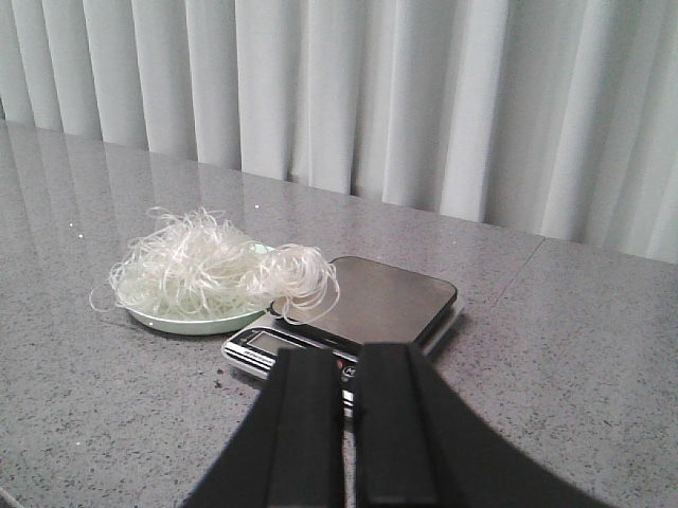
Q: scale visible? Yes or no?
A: Yes
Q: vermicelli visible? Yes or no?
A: Yes
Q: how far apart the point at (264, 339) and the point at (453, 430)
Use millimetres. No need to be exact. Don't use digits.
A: Three hundred eighty millimetres
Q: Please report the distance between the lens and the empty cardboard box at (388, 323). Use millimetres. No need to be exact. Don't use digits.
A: No empty cardboard box visible
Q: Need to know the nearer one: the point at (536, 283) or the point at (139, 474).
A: The point at (139, 474)
